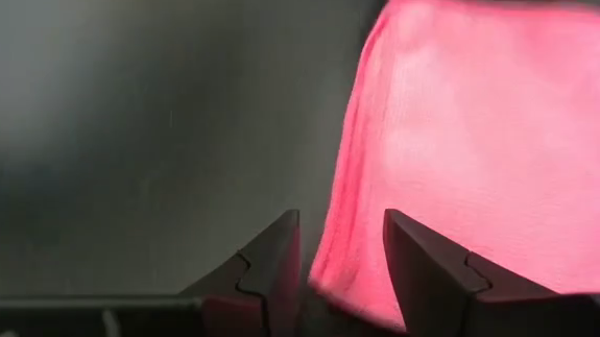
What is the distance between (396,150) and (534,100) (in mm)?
69

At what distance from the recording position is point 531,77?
0.497 ft

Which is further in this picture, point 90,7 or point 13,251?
point 90,7

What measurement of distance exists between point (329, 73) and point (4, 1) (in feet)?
0.714

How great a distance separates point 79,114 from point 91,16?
75mm

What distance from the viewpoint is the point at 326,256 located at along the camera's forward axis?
0.127 m

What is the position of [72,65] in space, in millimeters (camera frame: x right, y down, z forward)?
(-128, -58, 194)

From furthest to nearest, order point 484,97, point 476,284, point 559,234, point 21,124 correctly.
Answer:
point 21,124 > point 484,97 > point 559,234 > point 476,284

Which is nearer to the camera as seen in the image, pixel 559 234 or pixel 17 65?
pixel 559 234

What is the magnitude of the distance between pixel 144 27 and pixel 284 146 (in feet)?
0.398

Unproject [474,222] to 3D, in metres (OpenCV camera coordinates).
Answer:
(0.067, 0.021, 0.128)

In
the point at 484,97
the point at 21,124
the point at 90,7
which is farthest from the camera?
the point at 90,7

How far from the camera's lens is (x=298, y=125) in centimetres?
16.4

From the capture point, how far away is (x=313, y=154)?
0.512 feet

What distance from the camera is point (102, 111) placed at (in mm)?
178

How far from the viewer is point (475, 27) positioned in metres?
0.165

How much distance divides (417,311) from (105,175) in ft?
0.481

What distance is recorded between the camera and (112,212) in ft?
0.497

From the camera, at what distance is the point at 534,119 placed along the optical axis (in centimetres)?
14.2

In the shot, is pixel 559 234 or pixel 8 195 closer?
pixel 559 234

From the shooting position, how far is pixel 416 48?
0.528 feet

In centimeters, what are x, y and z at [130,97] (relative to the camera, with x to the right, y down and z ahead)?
(-8.9, -3.7, 18.0)

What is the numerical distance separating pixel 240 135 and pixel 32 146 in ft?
0.342
